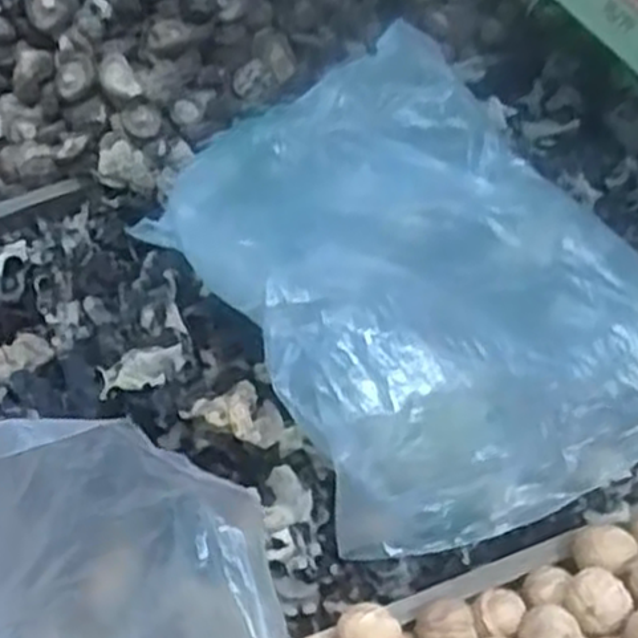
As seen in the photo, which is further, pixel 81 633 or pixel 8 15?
pixel 8 15

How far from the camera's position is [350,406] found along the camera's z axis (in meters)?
0.548

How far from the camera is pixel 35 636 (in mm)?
473

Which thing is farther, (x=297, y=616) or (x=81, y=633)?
(x=297, y=616)

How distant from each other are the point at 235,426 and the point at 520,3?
58.0 centimetres

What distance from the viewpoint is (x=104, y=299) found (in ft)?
2.331

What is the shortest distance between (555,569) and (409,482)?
0.154 meters

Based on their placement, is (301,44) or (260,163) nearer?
(260,163)

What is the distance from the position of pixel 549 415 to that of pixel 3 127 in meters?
0.504

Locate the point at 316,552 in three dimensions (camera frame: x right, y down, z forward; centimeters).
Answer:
(-0.3, 14.6, 62.1)

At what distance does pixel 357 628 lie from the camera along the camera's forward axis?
585mm

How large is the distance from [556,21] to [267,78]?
0.957ft

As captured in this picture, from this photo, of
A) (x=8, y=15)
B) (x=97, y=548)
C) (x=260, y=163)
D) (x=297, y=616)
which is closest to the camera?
(x=97, y=548)

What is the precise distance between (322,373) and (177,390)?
0.402ft

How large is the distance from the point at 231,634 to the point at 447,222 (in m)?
0.309

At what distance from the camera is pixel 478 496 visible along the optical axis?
1.818 feet

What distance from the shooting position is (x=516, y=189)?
710mm

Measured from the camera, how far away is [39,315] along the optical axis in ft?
2.392

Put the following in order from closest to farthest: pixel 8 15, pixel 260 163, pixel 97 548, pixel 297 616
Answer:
pixel 97 548 → pixel 297 616 → pixel 260 163 → pixel 8 15

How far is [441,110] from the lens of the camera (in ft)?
2.332

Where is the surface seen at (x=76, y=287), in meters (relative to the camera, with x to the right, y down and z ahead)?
(-0.178, -0.023, 0.715)

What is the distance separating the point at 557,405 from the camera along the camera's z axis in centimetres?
58.9

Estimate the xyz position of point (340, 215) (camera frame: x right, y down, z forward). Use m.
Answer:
(0.011, -0.063, 0.634)
